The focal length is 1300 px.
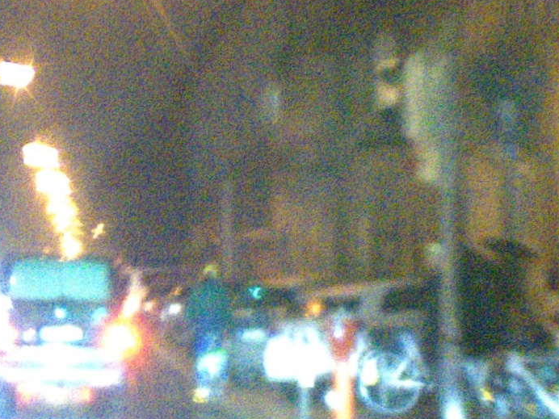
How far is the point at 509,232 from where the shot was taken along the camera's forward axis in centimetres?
2409

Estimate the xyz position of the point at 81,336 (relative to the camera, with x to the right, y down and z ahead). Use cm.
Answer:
(-249, 152, 1623)

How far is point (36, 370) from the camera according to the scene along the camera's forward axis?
16.2 meters

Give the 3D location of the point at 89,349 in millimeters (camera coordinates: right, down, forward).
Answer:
(-2396, 1683, 16293)

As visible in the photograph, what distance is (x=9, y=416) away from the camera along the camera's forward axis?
15.9 m

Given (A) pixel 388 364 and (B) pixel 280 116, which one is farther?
(B) pixel 280 116

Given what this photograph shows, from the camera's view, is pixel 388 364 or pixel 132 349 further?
pixel 132 349

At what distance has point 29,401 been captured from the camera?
52.3 ft

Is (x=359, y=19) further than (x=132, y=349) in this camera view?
Yes

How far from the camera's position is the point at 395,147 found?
117ft

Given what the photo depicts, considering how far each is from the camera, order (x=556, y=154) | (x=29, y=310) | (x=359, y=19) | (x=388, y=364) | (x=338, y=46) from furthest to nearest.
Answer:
(x=338, y=46), (x=359, y=19), (x=556, y=154), (x=29, y=310), (x=388, y=364)

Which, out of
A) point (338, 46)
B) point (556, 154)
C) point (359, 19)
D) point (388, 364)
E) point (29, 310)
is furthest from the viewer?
point (338, 46)

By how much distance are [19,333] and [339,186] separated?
89.1 feet

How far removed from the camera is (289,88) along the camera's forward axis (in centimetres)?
4931

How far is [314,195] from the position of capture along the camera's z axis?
46.1 meters

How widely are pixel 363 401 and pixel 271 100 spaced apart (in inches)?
1877

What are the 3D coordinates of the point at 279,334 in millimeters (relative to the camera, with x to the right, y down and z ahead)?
(7, 1542, 16986)

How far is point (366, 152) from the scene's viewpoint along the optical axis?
36380mm

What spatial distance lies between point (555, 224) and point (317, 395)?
37.8 ft

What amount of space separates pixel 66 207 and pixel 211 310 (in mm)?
58185

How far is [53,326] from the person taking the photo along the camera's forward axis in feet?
53.3

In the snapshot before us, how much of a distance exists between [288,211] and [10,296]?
41746 mm

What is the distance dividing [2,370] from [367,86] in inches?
847
